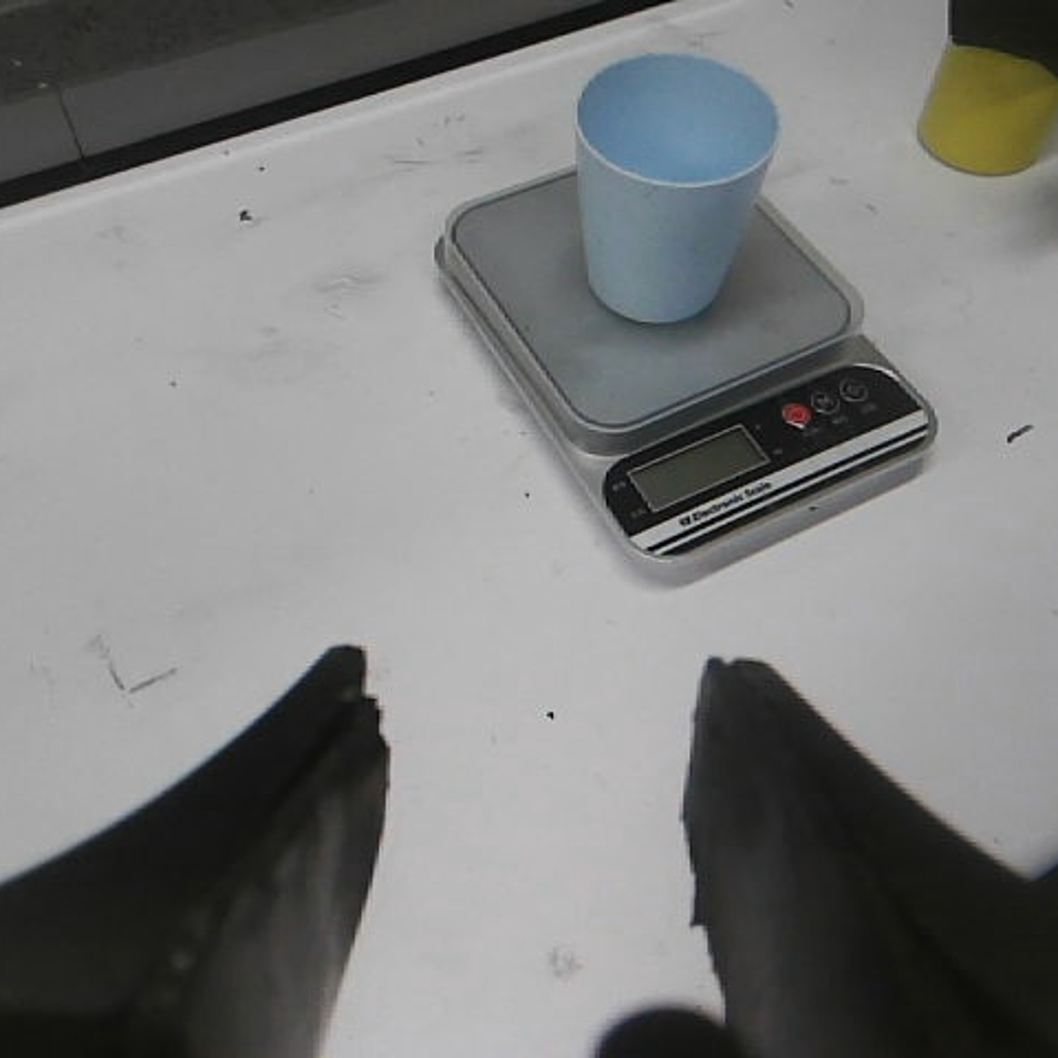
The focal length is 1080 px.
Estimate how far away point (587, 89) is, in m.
0.400
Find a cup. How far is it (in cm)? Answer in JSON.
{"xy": [677, 131], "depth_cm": 43.3}
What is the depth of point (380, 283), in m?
0.511
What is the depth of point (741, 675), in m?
0.112
